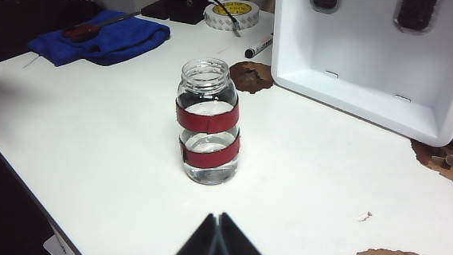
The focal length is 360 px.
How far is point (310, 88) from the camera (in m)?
0.52
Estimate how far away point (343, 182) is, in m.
0.39
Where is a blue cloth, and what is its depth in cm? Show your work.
Pixel: (120, 41)
Edge pixels: (41, 54), (170, 32)
Apparent size = sqrt((170 - 41)**2 + (54 - 32)**2) = 131 px
Real size ~ 24.6 cm
Distance = focal length * real size / apparent size = 360 * 24.6 / 131 = 67.6 cm
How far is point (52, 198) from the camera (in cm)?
39.9
